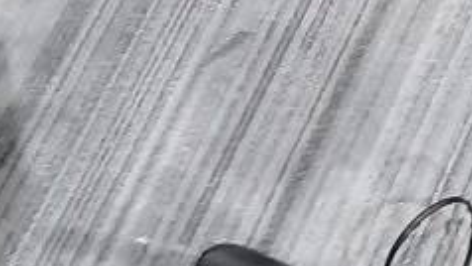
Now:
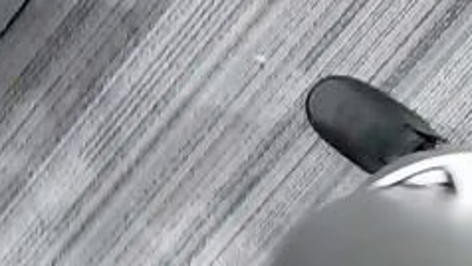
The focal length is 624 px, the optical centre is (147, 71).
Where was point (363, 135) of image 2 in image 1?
out of view
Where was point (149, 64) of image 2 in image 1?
out of view
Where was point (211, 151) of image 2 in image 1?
out of view
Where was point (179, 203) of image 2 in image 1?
out of view
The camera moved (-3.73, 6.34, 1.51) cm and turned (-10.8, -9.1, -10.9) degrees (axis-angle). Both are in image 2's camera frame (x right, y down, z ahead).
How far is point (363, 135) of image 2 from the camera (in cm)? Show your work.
In image 1: out of view, so can't triangulate
Estimated depth ≈ 53.0 cm
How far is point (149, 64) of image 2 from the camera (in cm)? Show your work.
In image 1: out of view, so can't triangulate
Estimated depth ≈ 61.6 cm
